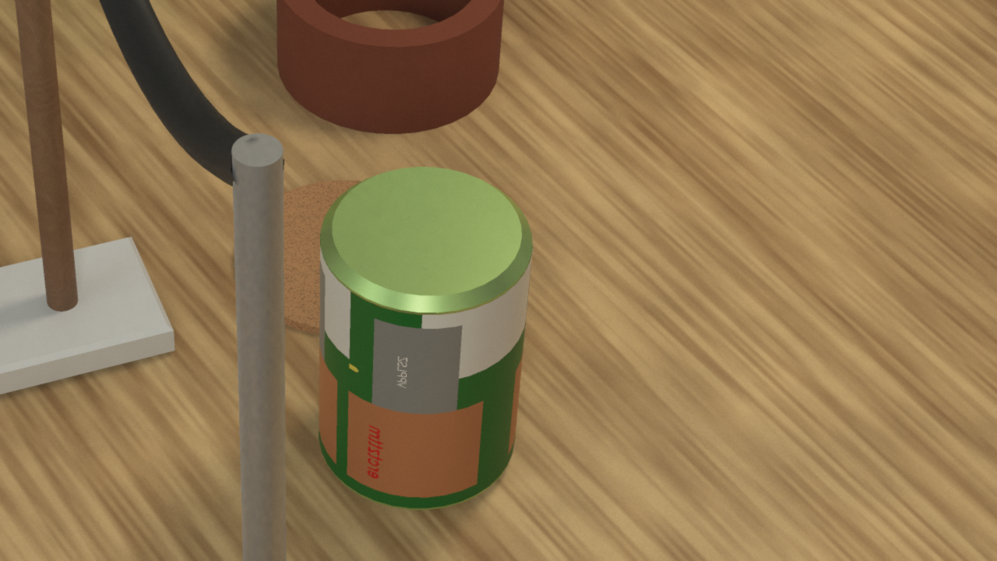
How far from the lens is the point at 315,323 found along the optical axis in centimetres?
92.8

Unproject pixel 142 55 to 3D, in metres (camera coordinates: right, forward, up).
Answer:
(-0.097, 0.642, 0.061)

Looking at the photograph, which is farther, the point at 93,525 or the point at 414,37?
the point at 414,37

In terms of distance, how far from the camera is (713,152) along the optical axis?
40.29 inches

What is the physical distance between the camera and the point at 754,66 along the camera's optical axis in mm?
1068

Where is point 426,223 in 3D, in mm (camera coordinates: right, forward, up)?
(-25, 817, 20)

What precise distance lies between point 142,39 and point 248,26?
42.4 cm

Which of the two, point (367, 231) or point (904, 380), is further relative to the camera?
point (904, 380)

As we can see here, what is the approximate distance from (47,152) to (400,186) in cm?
13.2

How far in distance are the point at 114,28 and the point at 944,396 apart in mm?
407

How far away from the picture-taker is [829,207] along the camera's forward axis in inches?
39.43

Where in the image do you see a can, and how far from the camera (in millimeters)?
(421, 336), 799 millimeters

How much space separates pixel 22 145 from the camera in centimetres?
100.1

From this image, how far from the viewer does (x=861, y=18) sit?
1099 mm

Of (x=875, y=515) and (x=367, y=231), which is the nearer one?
(x=367, y=231)

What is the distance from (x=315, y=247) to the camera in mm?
960

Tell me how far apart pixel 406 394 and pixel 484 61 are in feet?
0.80

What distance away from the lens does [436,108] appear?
3.334ft
